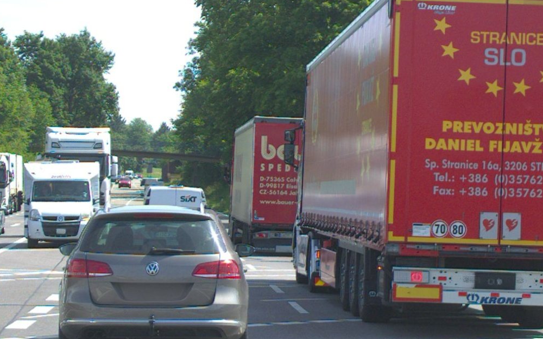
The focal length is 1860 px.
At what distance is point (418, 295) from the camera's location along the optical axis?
67.8 feet

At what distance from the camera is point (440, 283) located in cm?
2064

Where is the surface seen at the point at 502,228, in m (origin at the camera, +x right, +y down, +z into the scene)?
(2.53, 0.65, 20.46)

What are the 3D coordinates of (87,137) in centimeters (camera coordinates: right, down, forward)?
(-673, -116, 6812)

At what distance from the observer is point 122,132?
68.4 m

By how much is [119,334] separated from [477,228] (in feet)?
18.7

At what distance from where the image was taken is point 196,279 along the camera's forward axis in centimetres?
1608

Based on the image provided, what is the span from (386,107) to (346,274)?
5.79m

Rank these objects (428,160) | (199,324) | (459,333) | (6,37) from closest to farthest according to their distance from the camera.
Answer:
1. (199,324)
2. (428,160)
3. (459,333)
4. (6,37)

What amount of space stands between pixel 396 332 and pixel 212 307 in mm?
5909

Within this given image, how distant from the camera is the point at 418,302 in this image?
813 inches

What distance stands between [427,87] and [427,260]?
6.48 ft

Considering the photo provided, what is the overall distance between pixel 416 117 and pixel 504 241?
1.67m

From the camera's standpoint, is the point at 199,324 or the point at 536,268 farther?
the point at 536,268

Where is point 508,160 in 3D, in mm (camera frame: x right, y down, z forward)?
(2594, -97, 20467)

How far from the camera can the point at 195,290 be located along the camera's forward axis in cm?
1595

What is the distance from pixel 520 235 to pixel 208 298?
5502 mm

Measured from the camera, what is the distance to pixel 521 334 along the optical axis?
21843 millimetres

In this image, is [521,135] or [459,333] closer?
[521,135]

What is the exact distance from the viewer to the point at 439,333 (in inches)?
858

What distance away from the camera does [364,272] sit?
26293mm

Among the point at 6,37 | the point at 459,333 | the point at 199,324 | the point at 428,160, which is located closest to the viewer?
the point at 199,324

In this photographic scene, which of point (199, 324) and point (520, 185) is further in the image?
point (520, 185)
